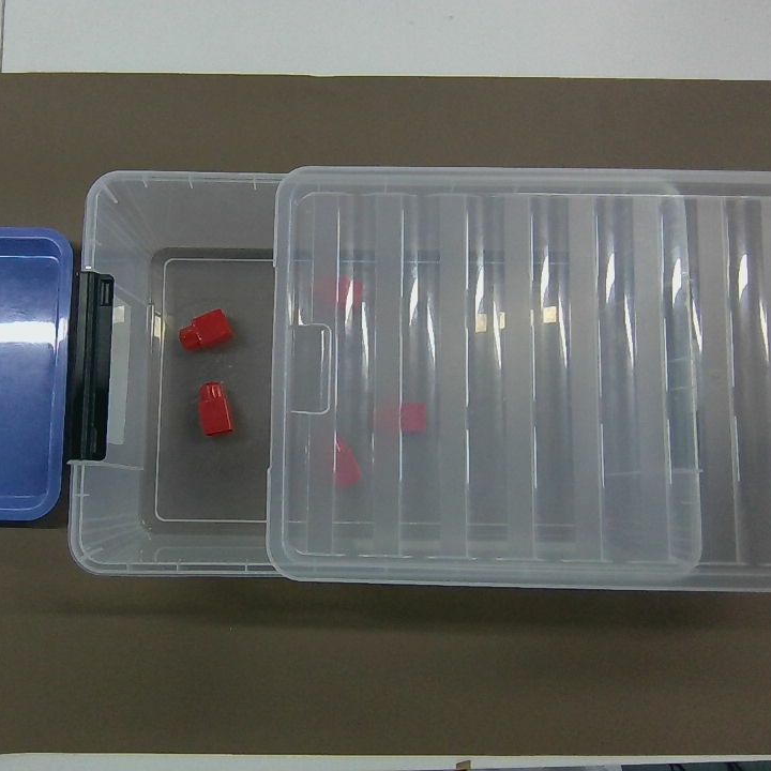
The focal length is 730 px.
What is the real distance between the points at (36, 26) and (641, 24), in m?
0.752
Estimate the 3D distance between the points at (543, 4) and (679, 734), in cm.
87.4
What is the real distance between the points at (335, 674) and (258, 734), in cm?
10.8
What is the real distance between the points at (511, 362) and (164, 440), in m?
0.401
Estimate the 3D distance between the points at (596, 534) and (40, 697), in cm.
61.7
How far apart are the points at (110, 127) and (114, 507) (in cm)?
45.5
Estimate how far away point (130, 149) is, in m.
0.889
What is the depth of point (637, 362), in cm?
67.9
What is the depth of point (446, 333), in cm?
68.0
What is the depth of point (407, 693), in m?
0.816
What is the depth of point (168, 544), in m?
0.838
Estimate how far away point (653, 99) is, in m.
0.891
